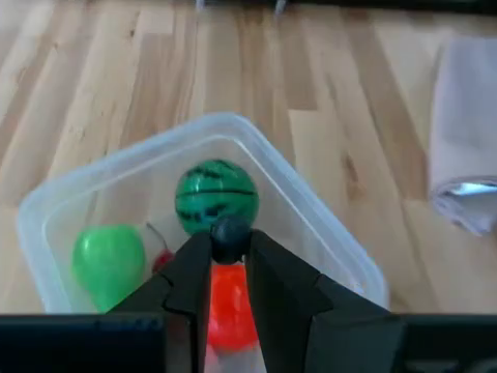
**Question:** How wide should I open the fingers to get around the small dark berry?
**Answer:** 11 mm.

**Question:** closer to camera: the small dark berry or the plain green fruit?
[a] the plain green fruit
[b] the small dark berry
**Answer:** [b]

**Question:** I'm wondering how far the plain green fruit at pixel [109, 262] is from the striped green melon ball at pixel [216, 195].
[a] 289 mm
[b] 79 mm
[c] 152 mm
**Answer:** [b]

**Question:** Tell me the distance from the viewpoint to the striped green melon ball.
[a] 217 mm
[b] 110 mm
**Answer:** [a]

